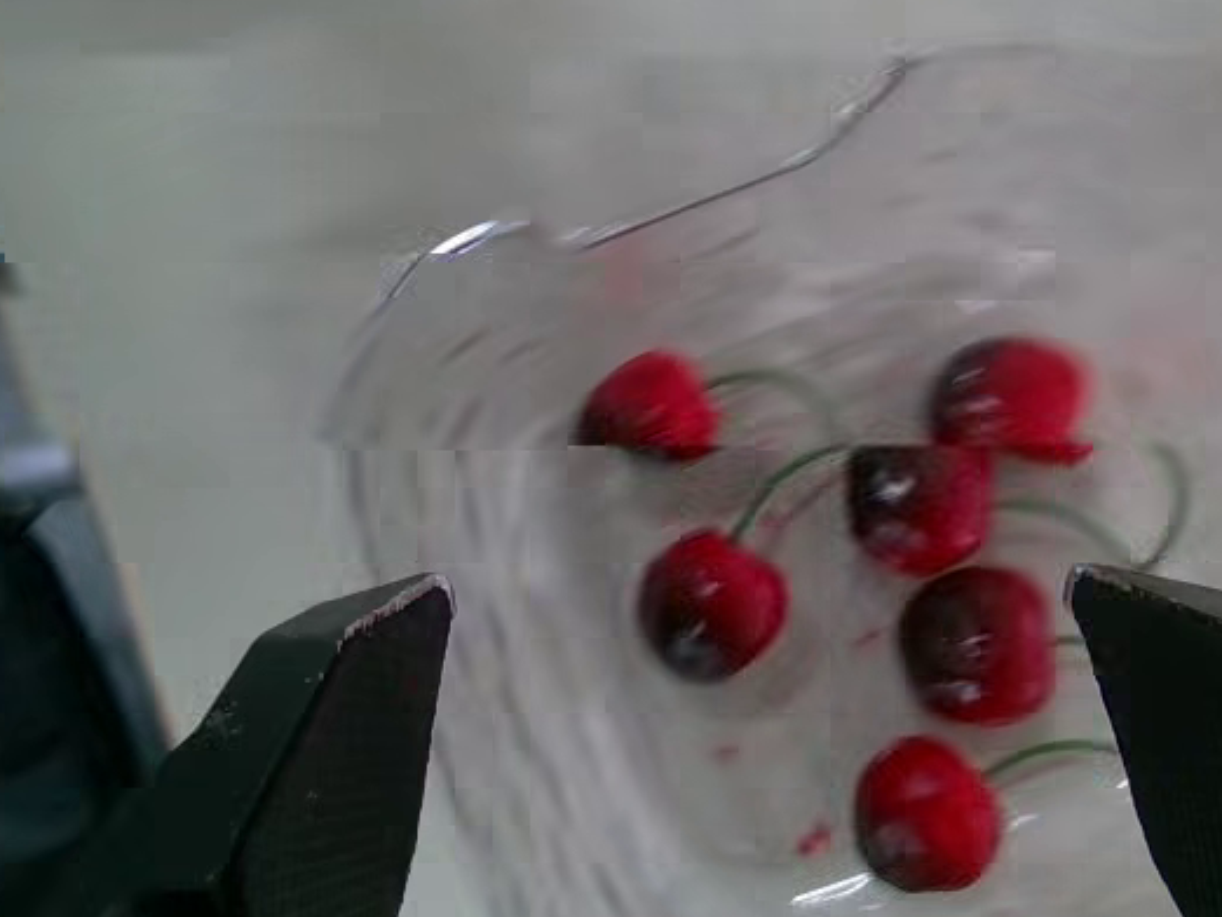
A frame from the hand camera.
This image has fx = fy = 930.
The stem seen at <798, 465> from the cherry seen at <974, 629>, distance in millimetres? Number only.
51
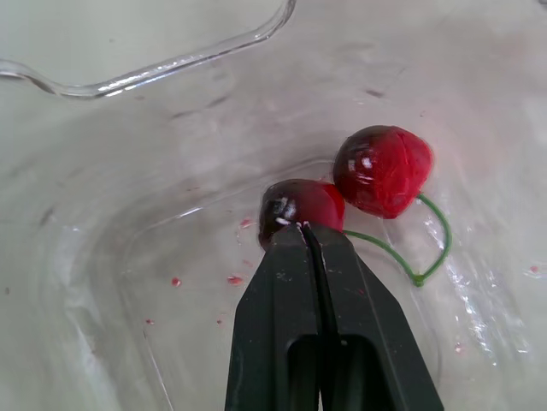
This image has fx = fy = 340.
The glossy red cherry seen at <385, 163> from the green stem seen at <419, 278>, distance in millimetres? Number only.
49
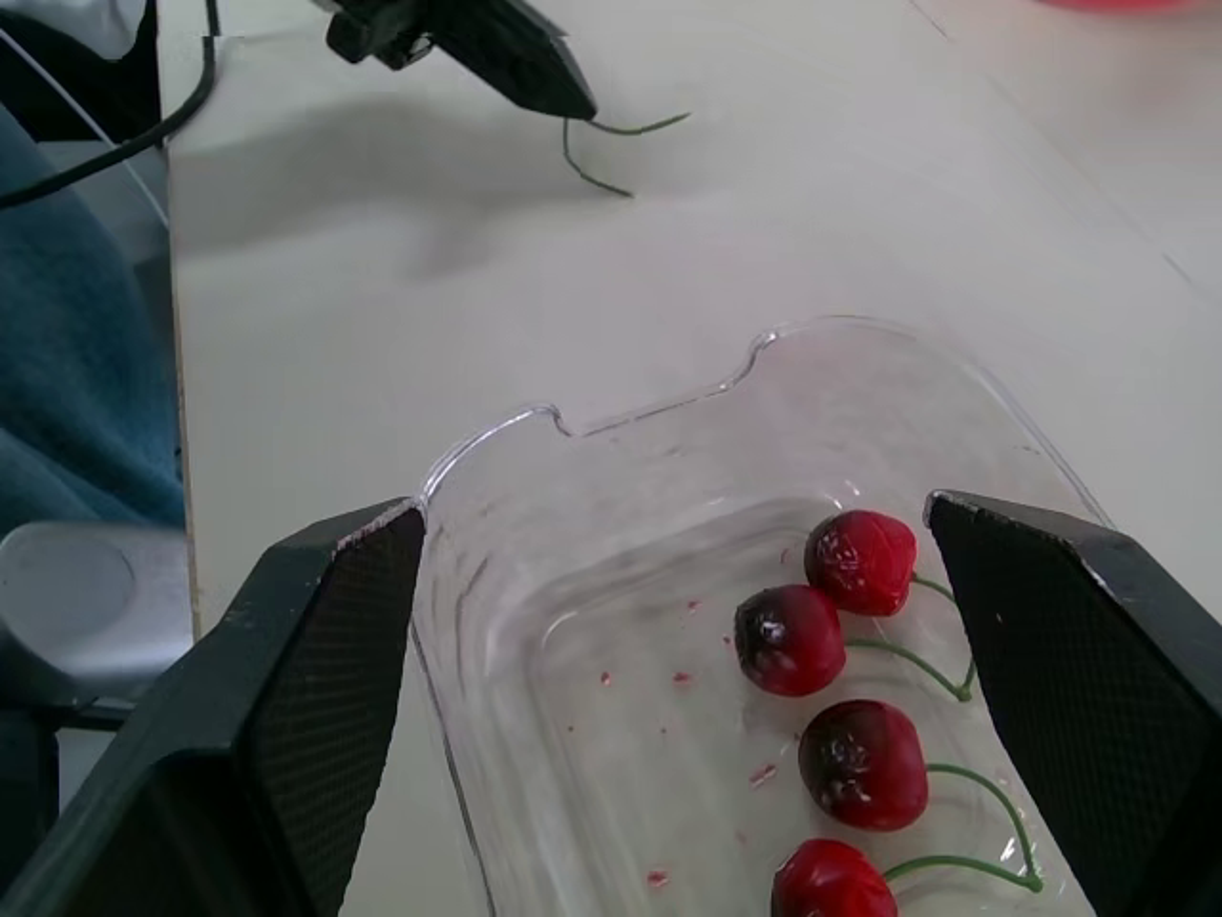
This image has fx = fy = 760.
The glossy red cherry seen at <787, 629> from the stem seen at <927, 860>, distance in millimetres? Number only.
68
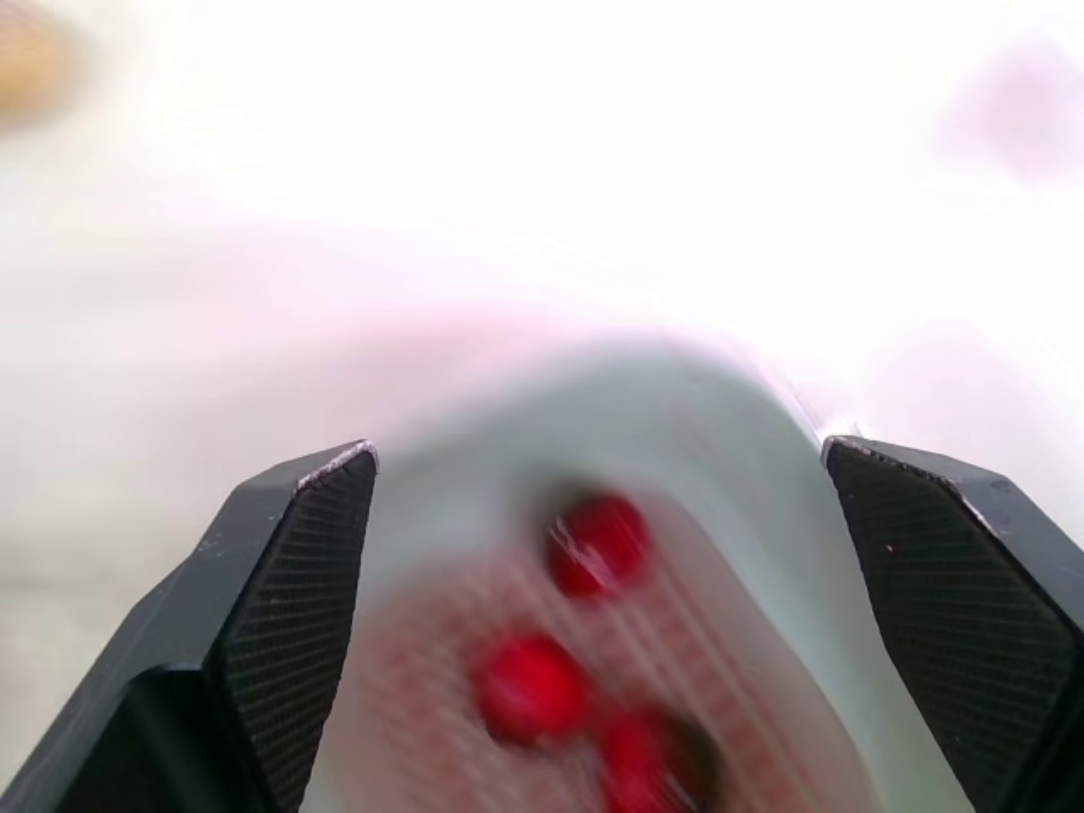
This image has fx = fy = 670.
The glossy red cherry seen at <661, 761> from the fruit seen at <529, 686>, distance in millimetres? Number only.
38
